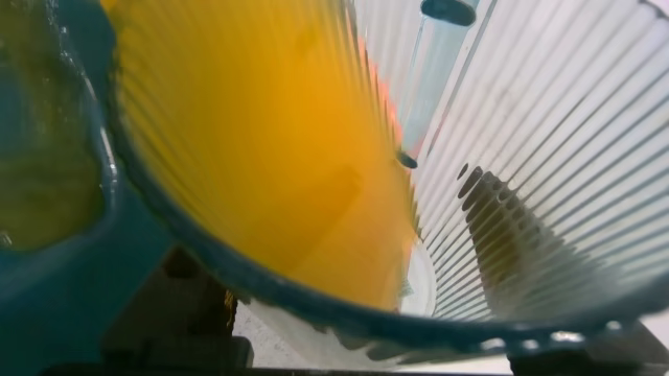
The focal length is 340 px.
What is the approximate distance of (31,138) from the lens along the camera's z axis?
0.147 metres

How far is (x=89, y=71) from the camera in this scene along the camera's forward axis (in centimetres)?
15.4

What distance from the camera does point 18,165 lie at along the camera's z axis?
144 millimetres

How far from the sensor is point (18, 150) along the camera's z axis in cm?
14.4

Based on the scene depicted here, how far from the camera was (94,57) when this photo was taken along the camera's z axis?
0.154m

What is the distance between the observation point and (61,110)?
0.500 ft

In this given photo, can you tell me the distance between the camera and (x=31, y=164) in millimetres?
148
